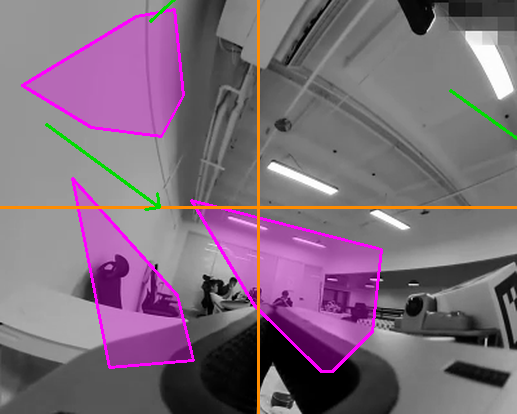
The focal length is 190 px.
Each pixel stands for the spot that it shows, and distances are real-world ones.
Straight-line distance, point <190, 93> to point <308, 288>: 16.6 feet.
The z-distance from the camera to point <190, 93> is 6.5 feet.
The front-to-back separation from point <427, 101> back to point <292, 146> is 5.3 feet.
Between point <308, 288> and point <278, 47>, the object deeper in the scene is point <308, 288>.
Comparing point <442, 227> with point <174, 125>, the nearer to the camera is point <174, 125>.
